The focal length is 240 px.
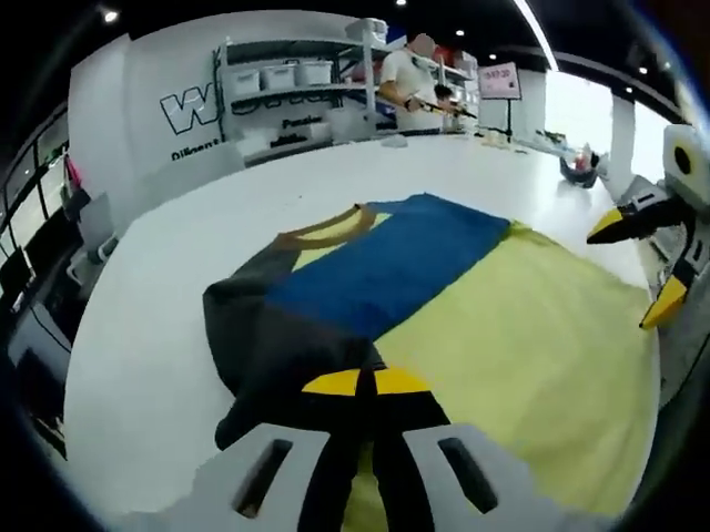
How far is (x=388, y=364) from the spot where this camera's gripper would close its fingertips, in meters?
0.03

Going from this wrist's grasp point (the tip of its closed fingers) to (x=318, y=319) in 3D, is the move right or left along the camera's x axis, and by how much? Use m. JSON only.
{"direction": "left", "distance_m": 0.026}

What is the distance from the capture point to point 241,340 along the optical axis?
0.410 feet

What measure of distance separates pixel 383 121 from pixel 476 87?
2.43m

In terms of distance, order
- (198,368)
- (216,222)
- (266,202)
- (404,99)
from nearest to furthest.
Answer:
(198,368), (216,222), (266,202), (404,99)

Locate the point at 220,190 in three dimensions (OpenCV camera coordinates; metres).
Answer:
(-0.415, -0.224, 0.584)

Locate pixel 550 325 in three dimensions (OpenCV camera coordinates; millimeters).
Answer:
(154, 48, 139)

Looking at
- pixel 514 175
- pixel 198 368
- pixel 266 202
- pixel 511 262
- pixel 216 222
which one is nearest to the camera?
pixel 198 368

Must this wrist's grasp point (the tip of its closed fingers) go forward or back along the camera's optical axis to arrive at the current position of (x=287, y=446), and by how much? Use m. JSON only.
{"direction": "back", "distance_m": 0.072}

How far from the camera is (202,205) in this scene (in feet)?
1.57

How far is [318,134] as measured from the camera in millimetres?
2027

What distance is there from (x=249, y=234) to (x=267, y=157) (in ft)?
6.43

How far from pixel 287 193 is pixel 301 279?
0.30 metres

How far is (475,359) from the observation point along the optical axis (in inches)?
5.12

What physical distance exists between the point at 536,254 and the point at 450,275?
128mm

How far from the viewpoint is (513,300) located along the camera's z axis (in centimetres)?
16.7

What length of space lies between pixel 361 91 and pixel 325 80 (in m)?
1.07

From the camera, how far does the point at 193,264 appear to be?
0.835 feet

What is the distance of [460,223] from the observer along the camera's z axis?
0.888ft

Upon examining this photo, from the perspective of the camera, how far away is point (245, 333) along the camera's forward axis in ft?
0.42

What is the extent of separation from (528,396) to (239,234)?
37.1 centimetres

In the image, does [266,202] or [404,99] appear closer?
[266,202]

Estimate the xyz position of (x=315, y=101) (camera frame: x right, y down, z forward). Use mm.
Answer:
(-545, -2007, 2335)

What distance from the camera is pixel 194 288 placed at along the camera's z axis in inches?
8.38

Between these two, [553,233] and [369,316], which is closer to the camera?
[369,316]

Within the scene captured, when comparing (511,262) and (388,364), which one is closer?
(388,364)

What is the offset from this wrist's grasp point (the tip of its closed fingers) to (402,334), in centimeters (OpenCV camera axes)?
(3.1, -0.3, 3.0)
